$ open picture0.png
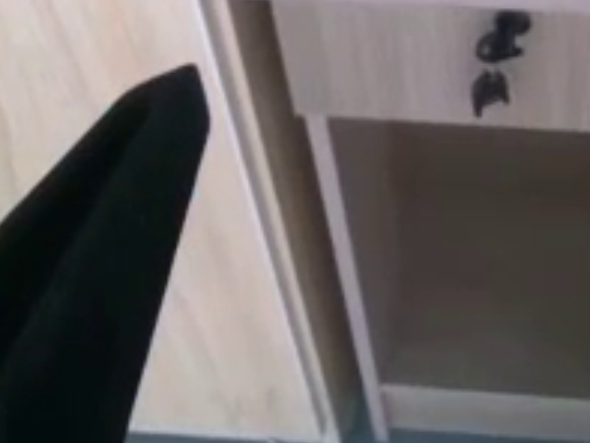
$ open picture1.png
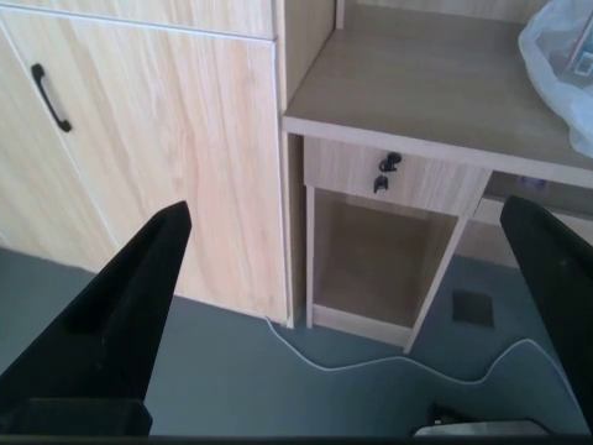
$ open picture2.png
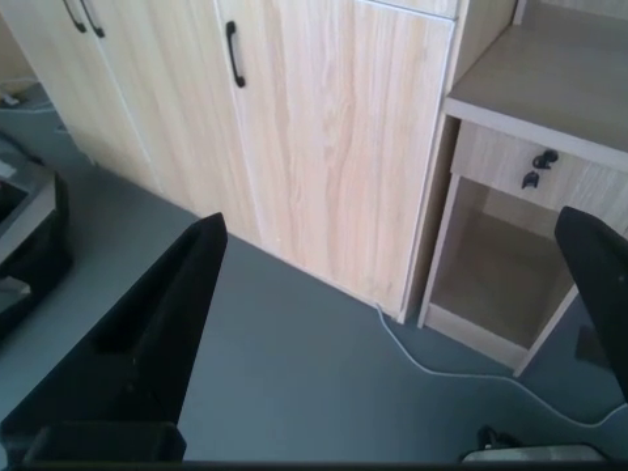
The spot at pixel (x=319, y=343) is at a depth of 112.5 centimeters.
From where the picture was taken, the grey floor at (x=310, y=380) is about 106.5 centimeters away.
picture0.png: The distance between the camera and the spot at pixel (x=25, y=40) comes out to 64.1 centimeters.
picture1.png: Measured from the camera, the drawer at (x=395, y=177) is 65.2 centimeters away.
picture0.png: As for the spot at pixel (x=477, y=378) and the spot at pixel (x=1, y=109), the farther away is the spot at pixel (x=477, y=378).
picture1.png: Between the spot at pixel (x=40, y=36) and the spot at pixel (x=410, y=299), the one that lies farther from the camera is the spot at pixel (x=410, y=299).
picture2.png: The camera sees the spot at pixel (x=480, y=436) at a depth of 92.7 centimeters.
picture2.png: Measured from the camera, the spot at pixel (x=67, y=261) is 127.7 centimeters away.
